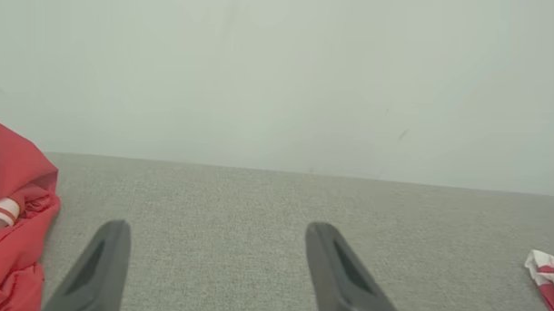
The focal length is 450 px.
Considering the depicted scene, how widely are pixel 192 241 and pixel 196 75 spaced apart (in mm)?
341

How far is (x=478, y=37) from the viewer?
64.8 centimetres

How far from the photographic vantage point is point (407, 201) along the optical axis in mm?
449

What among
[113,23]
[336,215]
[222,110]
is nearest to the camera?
[336,215]

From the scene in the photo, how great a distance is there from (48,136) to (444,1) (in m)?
0.565

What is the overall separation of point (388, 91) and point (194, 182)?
34.9 centimetres

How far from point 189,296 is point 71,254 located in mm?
94

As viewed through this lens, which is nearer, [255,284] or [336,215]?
[255,284]

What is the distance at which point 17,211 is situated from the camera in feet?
0.925

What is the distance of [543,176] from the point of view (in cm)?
73.9

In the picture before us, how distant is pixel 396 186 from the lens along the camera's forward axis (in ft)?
1.587

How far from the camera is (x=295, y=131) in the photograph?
658mm

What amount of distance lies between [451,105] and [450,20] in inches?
4.52

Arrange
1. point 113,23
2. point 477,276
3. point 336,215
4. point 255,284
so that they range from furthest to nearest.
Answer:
point 113,23 → point 336,215 → point 477,276 → point 255,284

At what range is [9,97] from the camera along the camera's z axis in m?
0.583

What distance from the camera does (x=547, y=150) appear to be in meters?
0.723

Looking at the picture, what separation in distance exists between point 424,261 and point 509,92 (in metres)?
0.428

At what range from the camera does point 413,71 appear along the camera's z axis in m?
0.652

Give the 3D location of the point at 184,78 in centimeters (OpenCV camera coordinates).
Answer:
(-12.7, -10.6, 61.0)

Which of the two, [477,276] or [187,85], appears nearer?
[477,276]

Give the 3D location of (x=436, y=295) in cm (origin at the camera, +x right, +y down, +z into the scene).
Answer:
(10.8, 9.6, 30.8)

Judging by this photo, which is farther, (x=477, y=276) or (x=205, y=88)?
(x=205, y=88)

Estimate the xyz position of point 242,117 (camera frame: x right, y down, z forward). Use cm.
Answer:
(-5.0, -5.4, 64.0)
